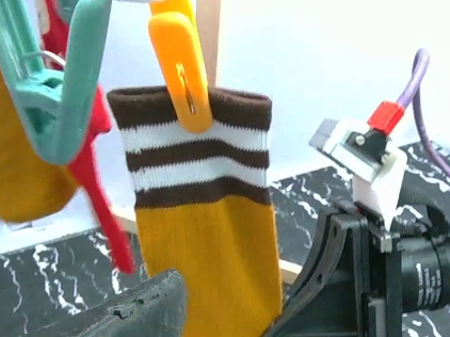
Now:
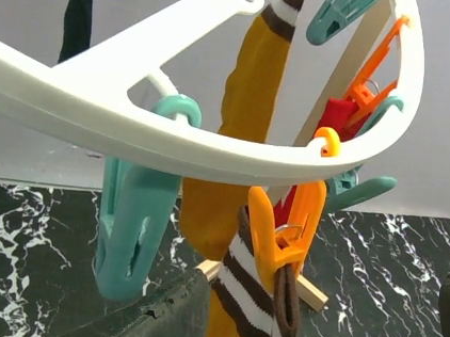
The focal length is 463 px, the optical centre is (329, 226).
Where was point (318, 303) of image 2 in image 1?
[291, 276]
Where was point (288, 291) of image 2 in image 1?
moved
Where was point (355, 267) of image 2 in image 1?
hidden
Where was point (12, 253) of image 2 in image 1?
out of view
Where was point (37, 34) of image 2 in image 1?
out of view
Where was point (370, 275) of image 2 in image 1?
hidden
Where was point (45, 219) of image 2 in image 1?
out of view
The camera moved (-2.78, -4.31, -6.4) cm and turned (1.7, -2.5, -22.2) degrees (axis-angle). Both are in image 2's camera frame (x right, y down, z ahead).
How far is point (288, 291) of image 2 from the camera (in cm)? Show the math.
In image 1: it moved, so can't triangulate
Depth by eye ≈ 20.4 cm
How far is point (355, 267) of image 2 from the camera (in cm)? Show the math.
In image 1: hidden, so can't triangulate
Depth by eye ≈ 74.3 cm
